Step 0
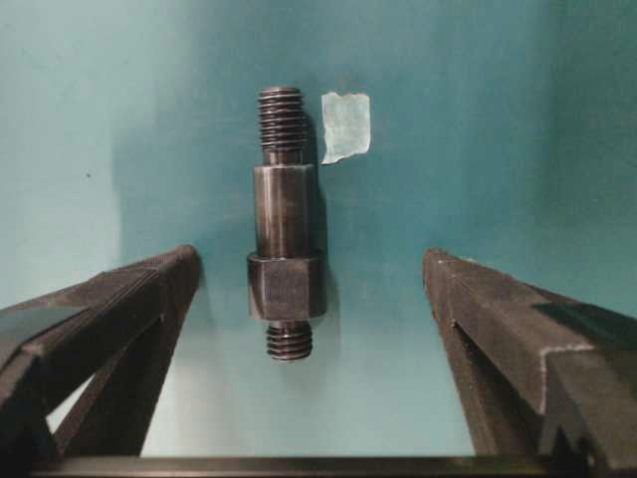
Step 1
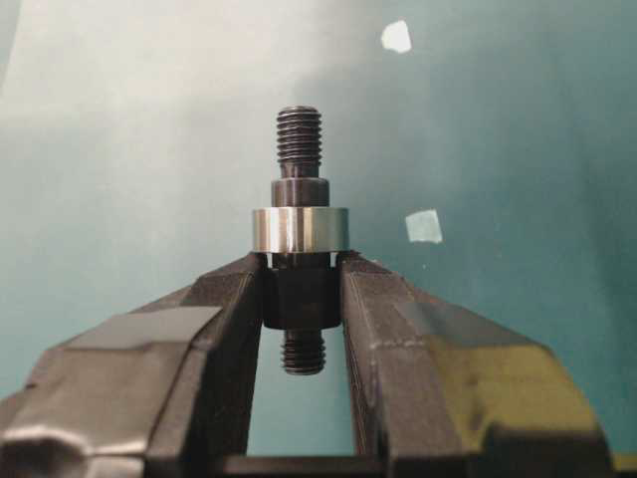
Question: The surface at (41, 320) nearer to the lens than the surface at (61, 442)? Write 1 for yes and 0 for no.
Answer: 0

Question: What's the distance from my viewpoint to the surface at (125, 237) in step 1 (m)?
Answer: Maybe 0.230 m.

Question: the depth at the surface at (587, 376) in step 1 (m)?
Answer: 0.198 m or so.

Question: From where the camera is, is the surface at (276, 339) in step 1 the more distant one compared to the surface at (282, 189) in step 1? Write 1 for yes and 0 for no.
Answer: 1

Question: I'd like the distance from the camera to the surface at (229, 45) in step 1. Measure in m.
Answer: About 0.254 m from the camera.

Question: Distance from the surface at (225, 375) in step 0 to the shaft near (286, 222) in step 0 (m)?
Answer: Looks like 0.045 m.

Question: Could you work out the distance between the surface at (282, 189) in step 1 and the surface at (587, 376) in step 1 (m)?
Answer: Estimated: 0.113 m.

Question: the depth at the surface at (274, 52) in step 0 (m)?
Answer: Its depth is about 0.147 m.

